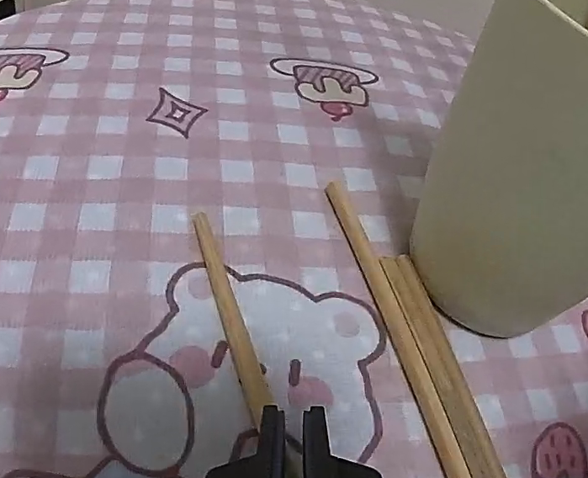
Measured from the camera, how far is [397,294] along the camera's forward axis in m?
0.17

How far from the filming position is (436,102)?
25.8 cm

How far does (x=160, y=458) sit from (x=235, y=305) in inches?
1.99

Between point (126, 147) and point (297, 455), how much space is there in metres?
0.12

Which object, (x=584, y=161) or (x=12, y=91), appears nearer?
(x=584, y=161)

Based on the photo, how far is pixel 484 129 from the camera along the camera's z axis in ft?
0.41

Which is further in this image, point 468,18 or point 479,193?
point 468,18

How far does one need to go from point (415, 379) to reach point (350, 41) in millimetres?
202

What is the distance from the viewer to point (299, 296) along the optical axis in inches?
6.30

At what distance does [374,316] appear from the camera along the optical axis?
6.38 inches

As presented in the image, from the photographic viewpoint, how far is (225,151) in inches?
7.71

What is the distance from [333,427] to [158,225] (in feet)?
0.27

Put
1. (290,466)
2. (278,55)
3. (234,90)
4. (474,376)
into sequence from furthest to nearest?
(278,55) → (234,90) → (474,376) → (290,466)

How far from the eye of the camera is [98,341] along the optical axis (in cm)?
13.5

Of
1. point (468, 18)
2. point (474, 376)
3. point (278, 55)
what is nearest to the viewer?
point (474, 376)

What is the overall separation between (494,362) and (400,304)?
0.124ft

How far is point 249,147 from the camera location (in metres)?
0.20

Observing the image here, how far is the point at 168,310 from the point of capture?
146 millimetres

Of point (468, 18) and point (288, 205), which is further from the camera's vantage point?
point (468, 18)

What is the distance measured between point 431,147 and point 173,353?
15.0cm

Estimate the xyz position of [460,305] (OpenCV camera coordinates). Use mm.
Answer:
(53, 21, 159)

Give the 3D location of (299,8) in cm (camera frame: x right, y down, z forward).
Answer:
(0.4, -14.1, 29.6)

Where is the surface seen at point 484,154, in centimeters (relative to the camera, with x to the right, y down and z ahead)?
(4.9, -2.3, 12.8)
